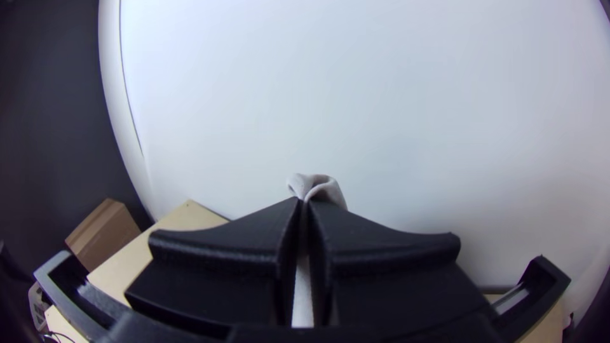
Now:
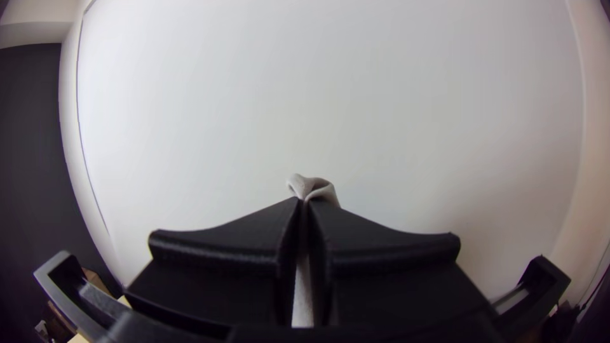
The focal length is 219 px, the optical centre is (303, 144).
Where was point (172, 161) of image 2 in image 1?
[251, 39]
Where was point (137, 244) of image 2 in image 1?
[177, 167]
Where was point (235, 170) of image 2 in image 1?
[358, 45]
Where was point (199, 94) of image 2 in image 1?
out of view
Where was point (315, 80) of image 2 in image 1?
out of view
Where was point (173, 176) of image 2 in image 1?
[249, 61]
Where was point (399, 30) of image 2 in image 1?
out of view
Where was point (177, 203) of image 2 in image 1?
[247, 100]
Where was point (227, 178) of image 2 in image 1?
[343, 56]
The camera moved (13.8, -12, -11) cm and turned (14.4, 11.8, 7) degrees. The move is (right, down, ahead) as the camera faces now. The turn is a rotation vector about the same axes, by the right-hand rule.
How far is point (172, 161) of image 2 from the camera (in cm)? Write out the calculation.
In image 1: (251, 39)
Lens distortion: too large to triangulate
Depth ~ 45.8 cm
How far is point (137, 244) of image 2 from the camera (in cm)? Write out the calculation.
In image 1: (177, 167)
Lens distortion: too large to triangulate
Depth ~ 60.8 cm
